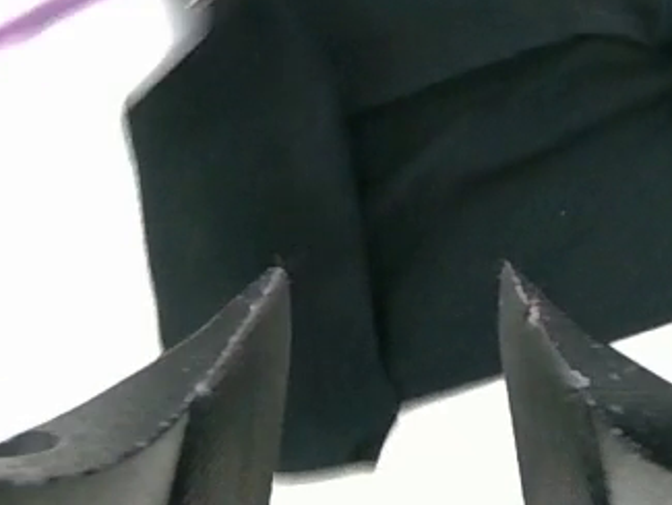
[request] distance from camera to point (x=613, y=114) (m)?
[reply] 0.321
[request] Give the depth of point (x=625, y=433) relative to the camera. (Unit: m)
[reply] 0.080
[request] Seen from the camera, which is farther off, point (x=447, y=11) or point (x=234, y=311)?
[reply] point (x=447, y=11)
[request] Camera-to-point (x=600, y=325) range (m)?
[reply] 0.310
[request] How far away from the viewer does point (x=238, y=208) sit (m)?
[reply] 0.299
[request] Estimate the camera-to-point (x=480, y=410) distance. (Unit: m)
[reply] 0.305
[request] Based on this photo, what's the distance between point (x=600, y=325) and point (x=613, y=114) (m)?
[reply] 0.086
